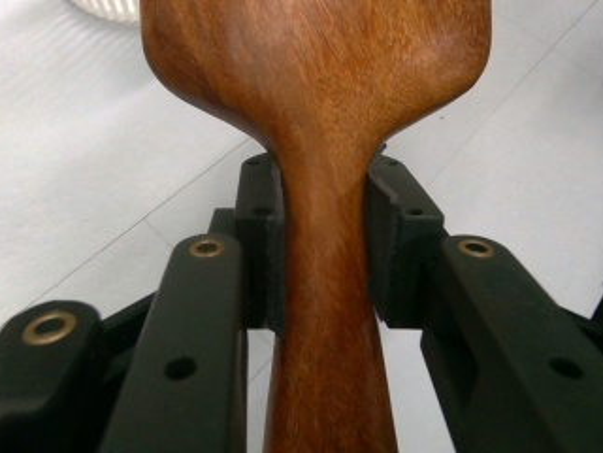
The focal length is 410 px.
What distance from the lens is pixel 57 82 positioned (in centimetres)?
23.0

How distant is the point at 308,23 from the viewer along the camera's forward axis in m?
0.084

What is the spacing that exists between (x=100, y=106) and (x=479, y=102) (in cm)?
23.6

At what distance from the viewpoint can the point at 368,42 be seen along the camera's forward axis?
0.087 meters

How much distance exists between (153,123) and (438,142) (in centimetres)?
16.9

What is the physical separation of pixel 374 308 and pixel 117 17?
0.252 meters

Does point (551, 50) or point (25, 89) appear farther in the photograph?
point (551, 50)

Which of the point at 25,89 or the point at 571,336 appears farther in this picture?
the point at 25,89

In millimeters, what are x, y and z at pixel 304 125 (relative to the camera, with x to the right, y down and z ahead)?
(1, -21, 84)

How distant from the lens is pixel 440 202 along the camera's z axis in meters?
0.233

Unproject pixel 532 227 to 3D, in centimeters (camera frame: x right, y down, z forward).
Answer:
(13.2, 0.1, 23.7)

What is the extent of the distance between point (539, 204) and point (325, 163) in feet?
0.689

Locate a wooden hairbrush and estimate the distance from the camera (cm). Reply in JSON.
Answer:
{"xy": [321, 142], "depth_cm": 8.4}

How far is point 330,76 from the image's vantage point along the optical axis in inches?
3.35

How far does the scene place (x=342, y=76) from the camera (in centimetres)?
8.6

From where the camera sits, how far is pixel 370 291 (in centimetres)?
8.6

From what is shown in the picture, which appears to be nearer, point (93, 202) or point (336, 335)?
point (336, 335)

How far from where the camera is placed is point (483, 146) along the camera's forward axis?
0.257 m
